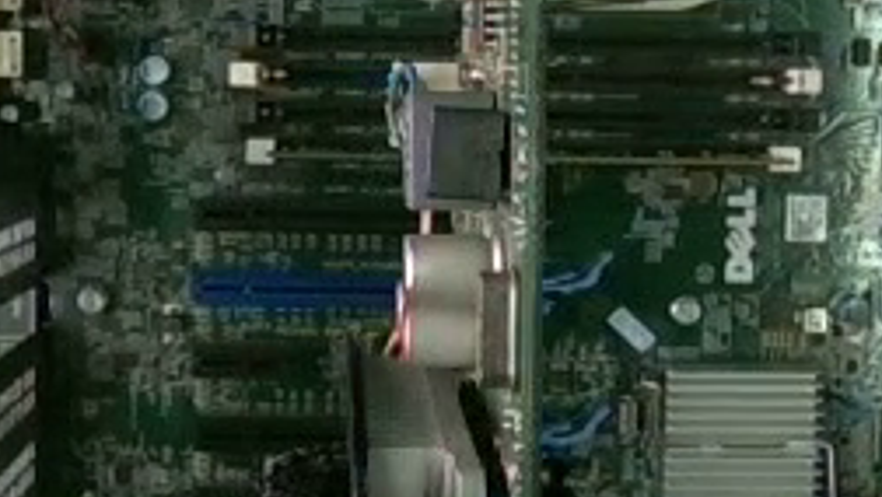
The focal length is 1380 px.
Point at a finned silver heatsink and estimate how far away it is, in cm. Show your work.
Pixel: (740, 425)
Edge pixels: (663, 449), (817, 449)
Span in the image = 817 − 663 = 154 px
True span ≈ 4.2 cm
Distance = focal length × true span ÷ span in the image = 1380 × 4.2 ÷ 154 = 37.6 cm
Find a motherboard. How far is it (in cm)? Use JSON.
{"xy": [677, 26], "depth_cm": 37.8}
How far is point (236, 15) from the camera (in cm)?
38.2
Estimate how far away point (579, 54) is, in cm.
37.9
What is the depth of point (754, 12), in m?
0.377
